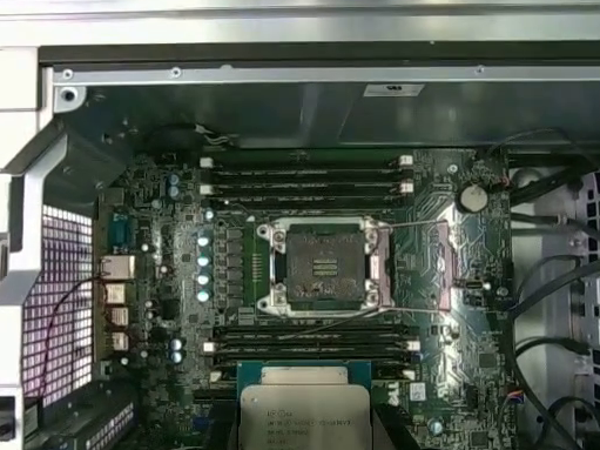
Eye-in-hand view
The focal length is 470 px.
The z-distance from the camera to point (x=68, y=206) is 11 inches.
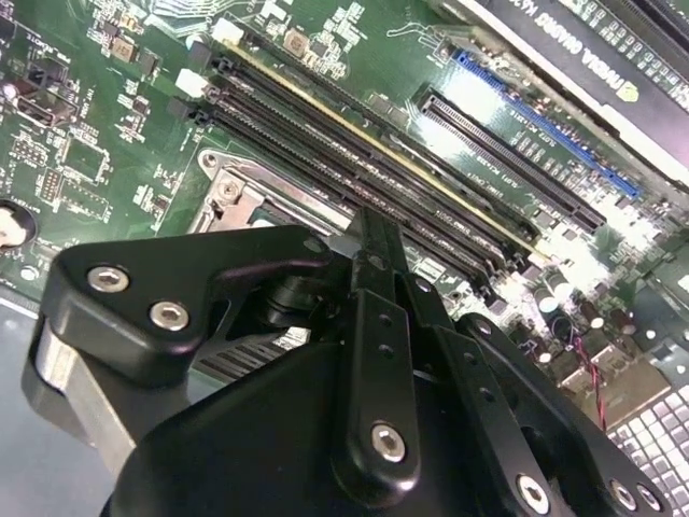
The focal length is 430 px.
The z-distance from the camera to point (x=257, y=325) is 4 inches.
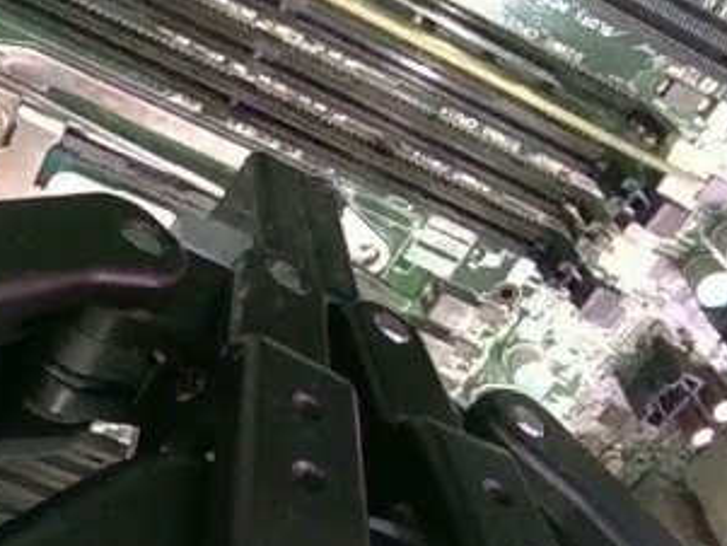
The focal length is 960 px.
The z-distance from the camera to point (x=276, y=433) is 3 inches.
